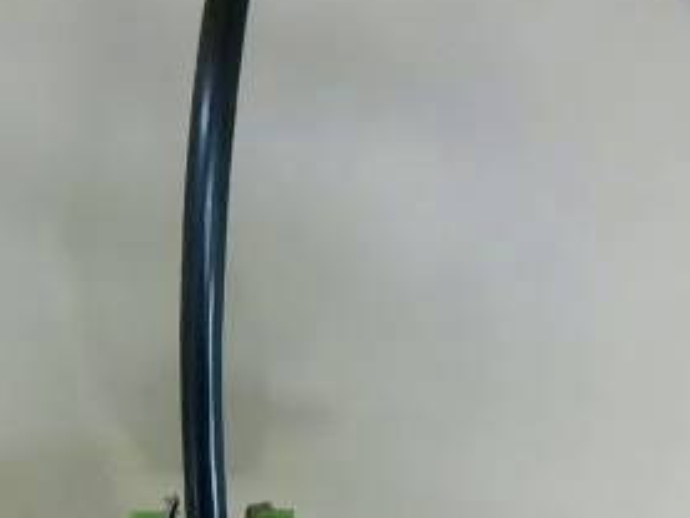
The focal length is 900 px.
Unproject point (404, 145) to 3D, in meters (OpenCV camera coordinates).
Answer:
(0.013, -0.025, 0.198)

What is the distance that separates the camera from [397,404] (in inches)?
8.16

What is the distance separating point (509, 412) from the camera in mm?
212

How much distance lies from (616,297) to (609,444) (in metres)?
0.037

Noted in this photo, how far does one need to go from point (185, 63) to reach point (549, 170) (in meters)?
0.085

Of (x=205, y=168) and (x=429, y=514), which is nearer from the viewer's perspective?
(x=205, y=168)

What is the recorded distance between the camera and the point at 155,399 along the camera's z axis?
19.7 cm

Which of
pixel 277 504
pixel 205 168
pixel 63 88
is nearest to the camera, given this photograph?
pixel 205 168

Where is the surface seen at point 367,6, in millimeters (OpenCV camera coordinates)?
(6, -55, 192)

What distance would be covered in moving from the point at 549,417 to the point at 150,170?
111mm

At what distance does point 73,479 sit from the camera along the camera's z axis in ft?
0.647

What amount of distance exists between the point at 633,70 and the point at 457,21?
0.148ft

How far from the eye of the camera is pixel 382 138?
0.197m

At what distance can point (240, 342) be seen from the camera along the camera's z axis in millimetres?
199

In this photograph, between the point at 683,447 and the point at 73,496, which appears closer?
the point at 73,496

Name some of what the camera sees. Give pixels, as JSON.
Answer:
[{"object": "cable", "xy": [205, 200]}]

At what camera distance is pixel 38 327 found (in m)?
0.191

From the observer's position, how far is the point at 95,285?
0.191 meters
